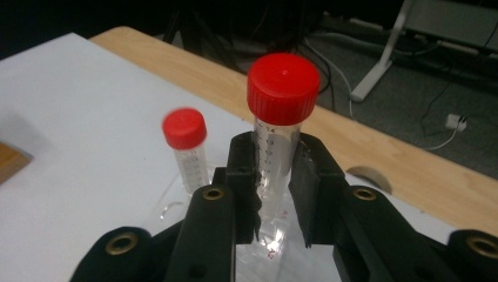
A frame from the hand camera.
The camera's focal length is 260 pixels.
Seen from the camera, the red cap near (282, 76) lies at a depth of 7 centimeters.
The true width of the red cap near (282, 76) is 2 centimeters.
